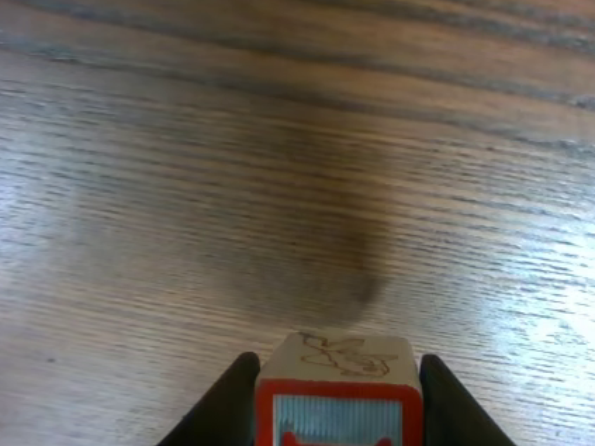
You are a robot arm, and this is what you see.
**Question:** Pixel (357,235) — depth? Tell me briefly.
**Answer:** Maybe 4.3 in.

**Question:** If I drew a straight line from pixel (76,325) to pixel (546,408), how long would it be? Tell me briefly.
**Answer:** Roughly 5.4 in in a straight line.

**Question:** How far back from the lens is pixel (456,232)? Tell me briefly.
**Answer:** Somewhere near 4.1 in.

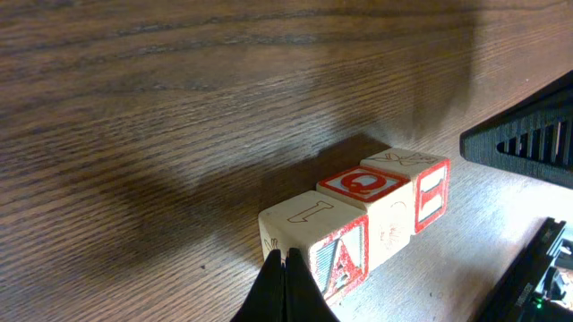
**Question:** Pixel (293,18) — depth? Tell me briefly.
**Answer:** Maybe 4.2 in.

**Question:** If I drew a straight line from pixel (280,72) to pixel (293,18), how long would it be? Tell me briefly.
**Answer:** Roughly 0.8 in in a straight line.

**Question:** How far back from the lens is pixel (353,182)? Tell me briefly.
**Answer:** Somewhere near 5.0 in.

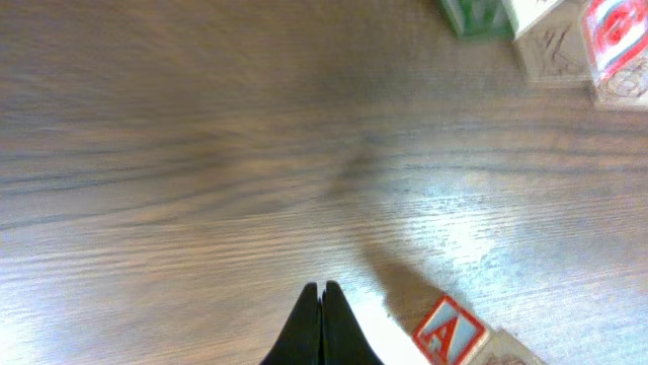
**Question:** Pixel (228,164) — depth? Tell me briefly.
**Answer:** Maybe 4.8 in.

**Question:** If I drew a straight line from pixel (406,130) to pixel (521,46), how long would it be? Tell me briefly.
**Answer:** Roughly 2.5 in in a straight line.

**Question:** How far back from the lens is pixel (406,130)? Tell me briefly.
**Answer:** Somewhere near 5.5 in.

